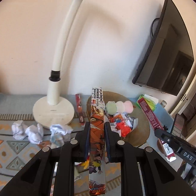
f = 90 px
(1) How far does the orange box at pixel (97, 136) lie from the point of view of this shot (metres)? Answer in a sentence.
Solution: It's 0.091 m away.
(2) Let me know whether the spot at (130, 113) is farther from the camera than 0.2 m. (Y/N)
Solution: Y
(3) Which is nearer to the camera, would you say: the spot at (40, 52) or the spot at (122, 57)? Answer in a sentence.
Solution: It's the spot at (40, 52).
